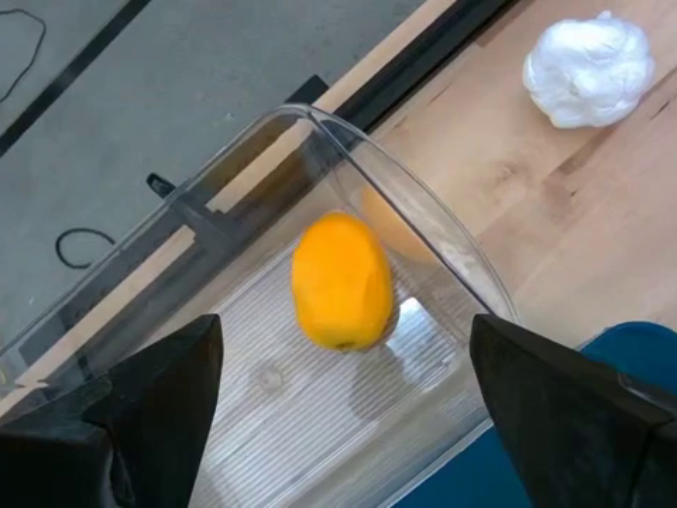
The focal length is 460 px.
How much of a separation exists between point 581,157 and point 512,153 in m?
0.04

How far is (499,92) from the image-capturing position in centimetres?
29.1

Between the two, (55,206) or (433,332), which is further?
(55,206)

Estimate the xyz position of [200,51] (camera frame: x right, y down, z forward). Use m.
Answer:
(-0.433, -0.635, 1.406)

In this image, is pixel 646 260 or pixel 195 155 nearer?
pixel 646 260

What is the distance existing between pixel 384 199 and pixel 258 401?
0.535 ft

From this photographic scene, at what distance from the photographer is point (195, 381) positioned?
0.09 meters

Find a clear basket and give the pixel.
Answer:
[413,212]

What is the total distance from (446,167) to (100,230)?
1332 mm

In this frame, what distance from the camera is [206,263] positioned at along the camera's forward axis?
29.7 cm

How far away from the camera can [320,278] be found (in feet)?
0.76

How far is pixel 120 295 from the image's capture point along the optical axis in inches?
11.56

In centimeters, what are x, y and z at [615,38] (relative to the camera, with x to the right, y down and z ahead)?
(13.4, -10.4, 23.1)

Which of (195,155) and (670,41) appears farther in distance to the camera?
(195,155)

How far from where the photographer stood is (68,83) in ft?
4.97

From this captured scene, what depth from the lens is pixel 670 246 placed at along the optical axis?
0.830ft

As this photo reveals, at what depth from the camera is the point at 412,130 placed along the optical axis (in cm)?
29.8

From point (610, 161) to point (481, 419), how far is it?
7.18 inches

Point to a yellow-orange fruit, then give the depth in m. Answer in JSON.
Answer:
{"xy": [343, 284], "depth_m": 0.228}
